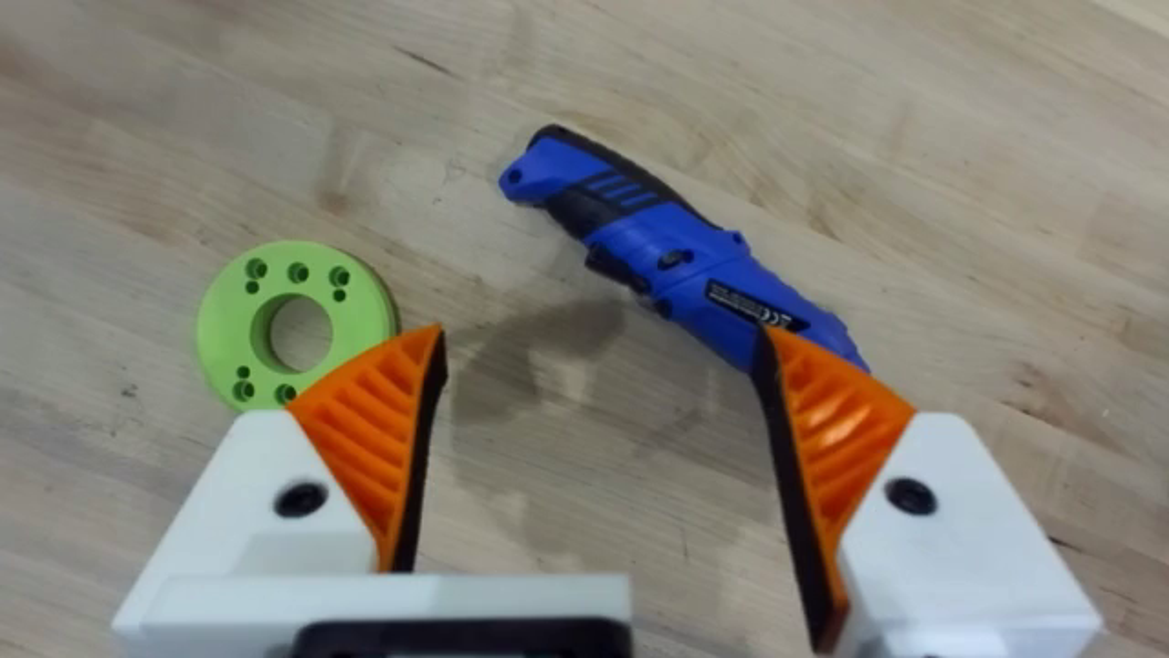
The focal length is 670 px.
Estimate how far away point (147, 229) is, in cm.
32.5
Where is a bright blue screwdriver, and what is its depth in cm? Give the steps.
Location: (685, 275)
Opposite edges: (657, 312), (716, 226)
Size in pixels = √((716 − 657)² + (312 − 226)²) = 104 px
True size ≈ 4.9 cm
Distance = focal length × true size ÷ size in pixels = 670 × 4.9 ÷ 104 = 31.6 cm
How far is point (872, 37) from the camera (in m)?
0.355
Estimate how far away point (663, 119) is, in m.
0.345
